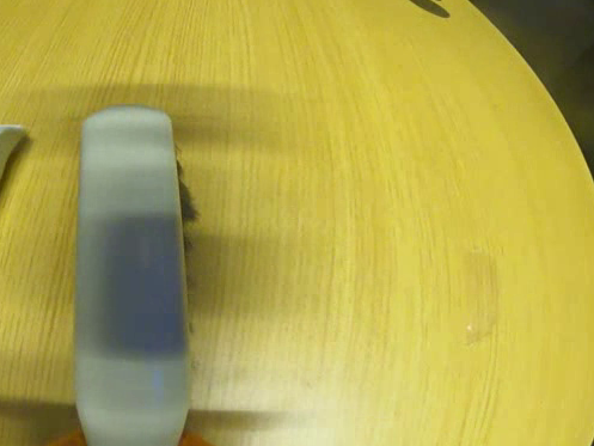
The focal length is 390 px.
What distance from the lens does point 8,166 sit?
0.495 feet

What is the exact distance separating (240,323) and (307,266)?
0.044 metres

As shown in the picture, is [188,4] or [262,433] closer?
[262,433]

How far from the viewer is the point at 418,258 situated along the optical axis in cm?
20.5

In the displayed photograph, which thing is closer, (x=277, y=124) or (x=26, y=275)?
(x=26, y=275)

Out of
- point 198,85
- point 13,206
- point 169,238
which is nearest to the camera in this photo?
point 169,238

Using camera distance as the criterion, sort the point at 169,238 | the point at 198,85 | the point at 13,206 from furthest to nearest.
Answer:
the point at 198,85 > the point at 13,206 > the point at 169,238

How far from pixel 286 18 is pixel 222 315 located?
0.240 meters

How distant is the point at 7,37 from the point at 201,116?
0.160m

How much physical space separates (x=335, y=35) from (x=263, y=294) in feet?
0.730

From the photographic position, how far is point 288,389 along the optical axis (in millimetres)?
158

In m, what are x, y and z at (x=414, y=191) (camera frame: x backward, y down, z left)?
(-0.221, -0.022, -0.071)

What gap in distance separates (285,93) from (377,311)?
143mm

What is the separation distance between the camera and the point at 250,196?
18.5 centimetres

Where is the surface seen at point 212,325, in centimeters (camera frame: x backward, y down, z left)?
(-15.7, 5.0, 3.5)

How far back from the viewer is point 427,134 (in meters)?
0.245

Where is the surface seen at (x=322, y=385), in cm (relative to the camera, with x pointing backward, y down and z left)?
(-16.3, 8.2, -1.7)

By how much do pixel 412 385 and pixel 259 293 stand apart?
10.1cm

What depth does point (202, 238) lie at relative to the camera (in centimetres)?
16.9

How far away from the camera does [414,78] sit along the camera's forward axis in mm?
269

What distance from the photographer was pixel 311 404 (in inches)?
6.25

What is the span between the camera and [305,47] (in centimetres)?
24.3
